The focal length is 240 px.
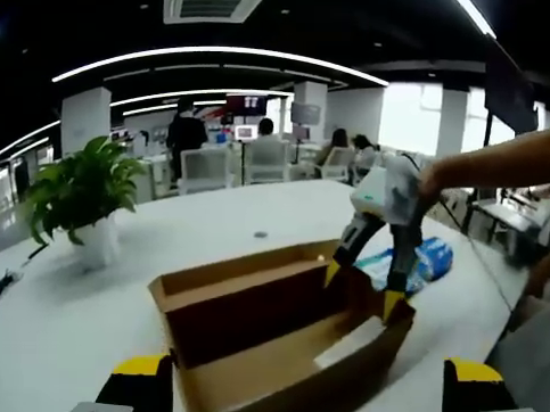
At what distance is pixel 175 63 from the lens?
3.97 m

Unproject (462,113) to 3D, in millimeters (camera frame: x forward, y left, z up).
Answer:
(3268, -3339, 1953)

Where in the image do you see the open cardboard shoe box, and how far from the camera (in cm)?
(272, 343), 31.4 cm

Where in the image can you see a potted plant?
(80, 195)

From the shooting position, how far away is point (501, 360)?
0.20 meters

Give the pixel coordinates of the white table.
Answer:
(57, 326)

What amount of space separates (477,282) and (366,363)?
44.9 centimetres

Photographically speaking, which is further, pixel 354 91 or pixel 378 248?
pixel 354 91

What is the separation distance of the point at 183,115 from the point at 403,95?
4402 mm

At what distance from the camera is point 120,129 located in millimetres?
5332

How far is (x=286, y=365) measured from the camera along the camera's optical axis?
274 millimetres

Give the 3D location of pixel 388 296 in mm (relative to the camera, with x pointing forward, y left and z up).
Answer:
(260, -141, -110)

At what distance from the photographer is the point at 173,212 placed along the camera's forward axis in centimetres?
88.6

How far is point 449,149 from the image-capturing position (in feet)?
11.99

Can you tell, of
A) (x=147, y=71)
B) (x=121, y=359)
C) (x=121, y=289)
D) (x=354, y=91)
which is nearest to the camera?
(x=121, y=359)

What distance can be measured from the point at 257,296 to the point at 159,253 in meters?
0.39

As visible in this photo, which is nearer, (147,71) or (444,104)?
(444,104)

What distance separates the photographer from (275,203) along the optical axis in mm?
965

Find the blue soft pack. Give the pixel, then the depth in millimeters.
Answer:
[424, 264], 447 millimeters

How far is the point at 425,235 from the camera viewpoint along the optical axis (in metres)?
0.70

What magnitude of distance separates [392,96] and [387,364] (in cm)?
568.4
